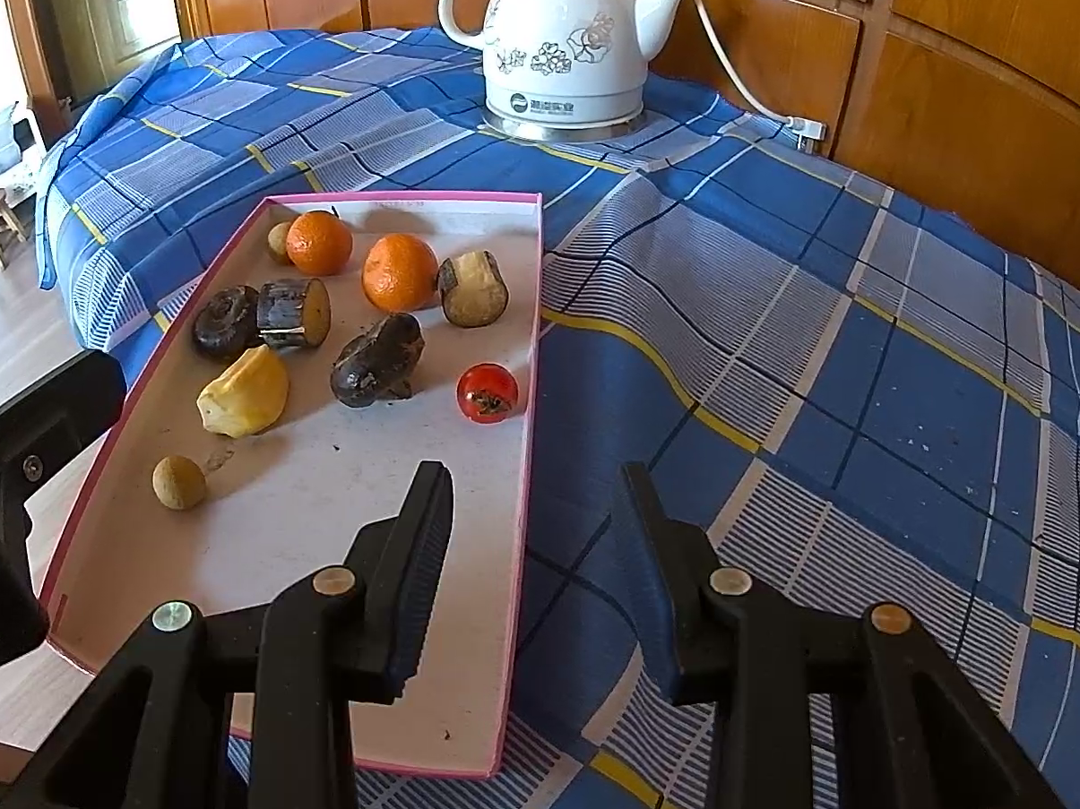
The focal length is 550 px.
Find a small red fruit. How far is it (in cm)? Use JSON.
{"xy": [488, 391], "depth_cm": 22.7}
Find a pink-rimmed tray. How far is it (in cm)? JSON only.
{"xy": [328, 510], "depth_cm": 20.6}
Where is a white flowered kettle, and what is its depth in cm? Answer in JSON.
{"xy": [561, 44], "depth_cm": 39.9}
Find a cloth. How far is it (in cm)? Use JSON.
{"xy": [855, 376], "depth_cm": 27.0}
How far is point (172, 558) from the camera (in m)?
0.181
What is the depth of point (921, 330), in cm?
29.8
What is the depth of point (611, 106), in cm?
44.7
